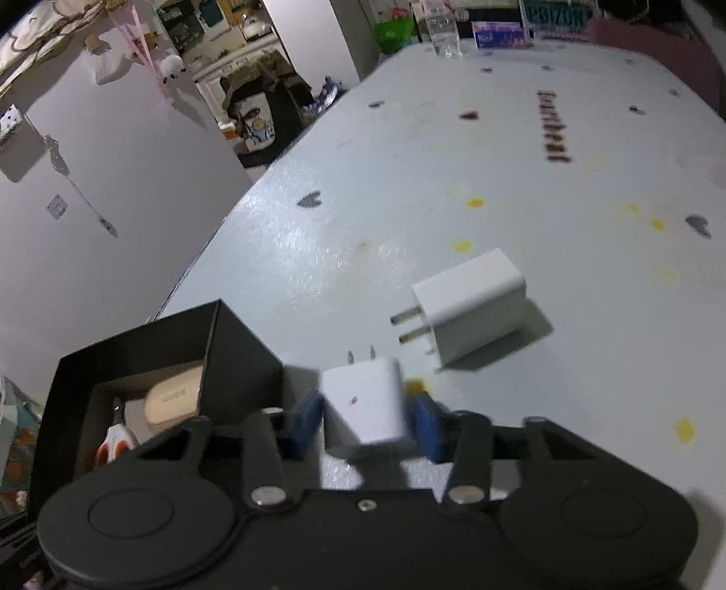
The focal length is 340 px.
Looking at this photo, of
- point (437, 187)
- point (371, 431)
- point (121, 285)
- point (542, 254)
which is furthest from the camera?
point (121, 285)

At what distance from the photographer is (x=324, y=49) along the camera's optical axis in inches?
60.33

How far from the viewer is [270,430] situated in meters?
0.083

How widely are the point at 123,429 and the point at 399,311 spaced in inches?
9.15

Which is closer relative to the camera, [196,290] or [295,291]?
[295,291]

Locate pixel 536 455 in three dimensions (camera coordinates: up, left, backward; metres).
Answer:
(-0.032, -0.038, -0.066)

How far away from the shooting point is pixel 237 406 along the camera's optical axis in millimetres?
148

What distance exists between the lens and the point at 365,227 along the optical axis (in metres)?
0.267

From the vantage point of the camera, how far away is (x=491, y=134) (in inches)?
12.13

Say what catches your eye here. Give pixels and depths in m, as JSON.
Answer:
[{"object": "small white plug charger", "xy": [363, 408], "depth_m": 0.129}, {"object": "box", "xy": [181, 344], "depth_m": 0.183}, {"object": "white table", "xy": [499, 159], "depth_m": 0.276}]

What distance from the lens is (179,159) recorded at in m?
0.930

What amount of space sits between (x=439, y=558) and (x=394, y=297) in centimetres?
18.2

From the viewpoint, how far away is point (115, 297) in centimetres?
81.5

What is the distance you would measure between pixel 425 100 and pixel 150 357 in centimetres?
46.2

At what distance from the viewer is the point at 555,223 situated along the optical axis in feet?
0.699

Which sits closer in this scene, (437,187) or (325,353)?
(325,353)

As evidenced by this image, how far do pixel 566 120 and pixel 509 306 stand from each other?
30.9cm

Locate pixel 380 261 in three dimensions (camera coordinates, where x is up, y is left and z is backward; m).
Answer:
(0.038, -0.006, -0.239)
